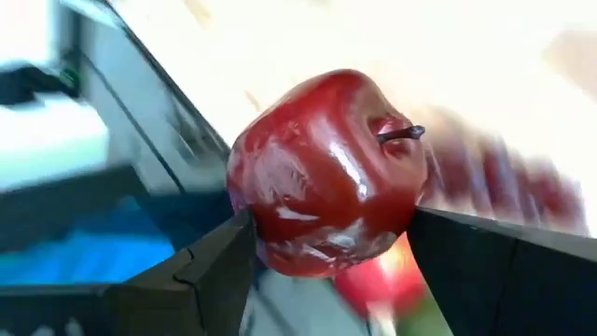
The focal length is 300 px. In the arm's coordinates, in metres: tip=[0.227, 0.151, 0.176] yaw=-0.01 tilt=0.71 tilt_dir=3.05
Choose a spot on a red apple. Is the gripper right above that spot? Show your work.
Red apple: pixel (326, 173)
Where the gripper would land: (332, 220)
Offset right in the picture ≈ 0.002 m
Offset up in the picture ≈ 0.020 m
Picture right, in the arm's axes = (cos(yaw), sin(yaw)) = (cos(-0.01), sin(-0.01)) = (1.000, -0.010)
Picture up, in the arm's axes = (-sin(yaw), cos(yaw)) = (0.010, 1.000)
Move = offset right × picture right + offset up × picture up = 0.002 × (1.000, -0.010) + 0.020 × (0.010, 1.000) = (0.002, 0.020) m
Goal = tip + move = (0.227, 0.151) + (0.002, 0.020) = (0.229, 0.171) m
Distance to move = √(0.002² + 0.020²) = 0.02010 m
Lined up (within 0.02 m)? 0.02010 ≥ 0.02, so no
